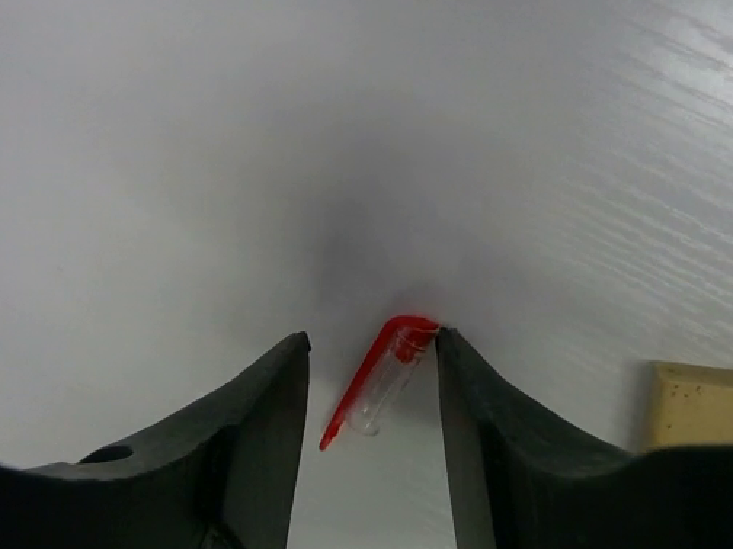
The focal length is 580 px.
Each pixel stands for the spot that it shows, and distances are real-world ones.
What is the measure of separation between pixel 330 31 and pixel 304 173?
0.036m

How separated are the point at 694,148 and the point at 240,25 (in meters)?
0.113

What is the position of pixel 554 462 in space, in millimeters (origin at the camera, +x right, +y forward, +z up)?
(22, 67, -22)

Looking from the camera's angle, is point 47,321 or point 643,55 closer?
point 643,55

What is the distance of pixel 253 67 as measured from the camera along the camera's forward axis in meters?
0.150

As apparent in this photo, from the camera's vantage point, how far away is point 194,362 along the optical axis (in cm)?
17.6

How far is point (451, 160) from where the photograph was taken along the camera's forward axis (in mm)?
139

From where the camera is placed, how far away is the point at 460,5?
0.130 meters

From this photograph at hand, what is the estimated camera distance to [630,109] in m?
0.124

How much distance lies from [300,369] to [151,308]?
0.219 ft

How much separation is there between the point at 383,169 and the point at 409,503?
94mm

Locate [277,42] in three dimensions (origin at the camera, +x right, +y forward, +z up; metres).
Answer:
(-0.023, 0.146, 0.059)

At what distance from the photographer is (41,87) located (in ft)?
0.563

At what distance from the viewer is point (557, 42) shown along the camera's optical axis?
125 mm

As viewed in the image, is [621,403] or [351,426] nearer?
[621,403]

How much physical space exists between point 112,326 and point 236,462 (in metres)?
0.120

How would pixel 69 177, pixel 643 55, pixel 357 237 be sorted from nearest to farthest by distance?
pixel 643 55 < pixel 357 237 < pixel 69 177

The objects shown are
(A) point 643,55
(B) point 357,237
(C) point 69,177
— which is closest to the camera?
(A) point 643,55

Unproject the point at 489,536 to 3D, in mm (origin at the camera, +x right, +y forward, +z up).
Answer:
(15, 70, -32)

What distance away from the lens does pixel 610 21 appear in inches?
4.77

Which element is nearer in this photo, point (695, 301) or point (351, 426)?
point (695, 301)

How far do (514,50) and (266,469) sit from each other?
0.338 feet

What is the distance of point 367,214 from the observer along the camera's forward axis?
148 mm
